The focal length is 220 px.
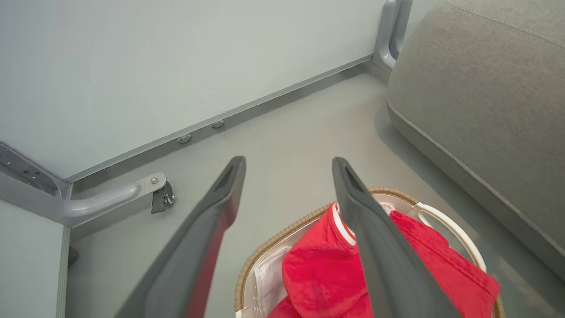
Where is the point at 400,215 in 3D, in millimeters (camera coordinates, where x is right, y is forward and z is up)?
(180, 326, -98)

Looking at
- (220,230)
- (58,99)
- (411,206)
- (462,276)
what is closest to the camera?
(220,230)

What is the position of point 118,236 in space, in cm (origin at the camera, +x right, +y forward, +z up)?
(-38.4, 48.3, -19.8)

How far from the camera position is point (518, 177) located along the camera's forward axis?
1.014 ft

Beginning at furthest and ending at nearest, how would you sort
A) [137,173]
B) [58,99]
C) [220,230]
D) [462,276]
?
[137,173], [58,99], [462,276], [220,230]

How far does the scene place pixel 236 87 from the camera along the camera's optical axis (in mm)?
558

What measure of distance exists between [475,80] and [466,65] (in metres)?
0.027

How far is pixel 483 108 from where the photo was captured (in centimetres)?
31.9

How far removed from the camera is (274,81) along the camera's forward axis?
0.603m

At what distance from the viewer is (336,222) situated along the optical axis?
28.1cm

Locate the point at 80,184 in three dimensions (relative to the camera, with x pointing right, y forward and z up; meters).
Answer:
(-0.570, 0.578, -0.093)

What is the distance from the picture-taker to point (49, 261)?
34.7 centimetres

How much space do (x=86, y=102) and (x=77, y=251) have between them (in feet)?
1.127

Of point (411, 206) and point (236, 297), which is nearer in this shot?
point (236, 297)

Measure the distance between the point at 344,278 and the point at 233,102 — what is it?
480 millimetres

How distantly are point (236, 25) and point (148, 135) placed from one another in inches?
13.38

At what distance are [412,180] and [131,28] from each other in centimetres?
66.1

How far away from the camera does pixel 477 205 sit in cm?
45.1

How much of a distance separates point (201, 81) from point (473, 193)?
2.048 feet

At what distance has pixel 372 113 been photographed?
2.130 ft

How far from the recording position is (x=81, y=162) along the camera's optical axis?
19.23 inches

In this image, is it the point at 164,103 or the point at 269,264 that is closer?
the point at 269,264
